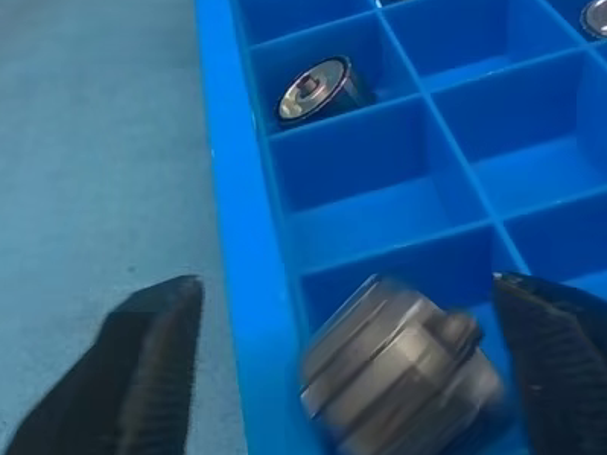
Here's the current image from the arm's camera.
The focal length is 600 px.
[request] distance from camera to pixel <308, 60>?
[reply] 9.1 inches
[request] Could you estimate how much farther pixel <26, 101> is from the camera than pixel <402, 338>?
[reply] 9.2 inches
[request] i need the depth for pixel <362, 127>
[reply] 7.5 inches
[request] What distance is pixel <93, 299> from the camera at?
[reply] 8.6 inches
